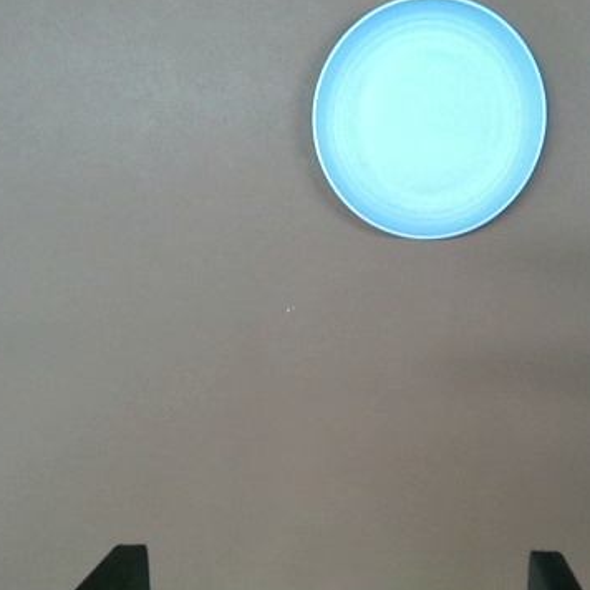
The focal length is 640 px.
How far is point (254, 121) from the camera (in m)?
0.571
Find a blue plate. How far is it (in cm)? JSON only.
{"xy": [431, 105], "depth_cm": 55.8}
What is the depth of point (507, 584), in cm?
70.0
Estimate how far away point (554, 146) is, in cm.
57.1
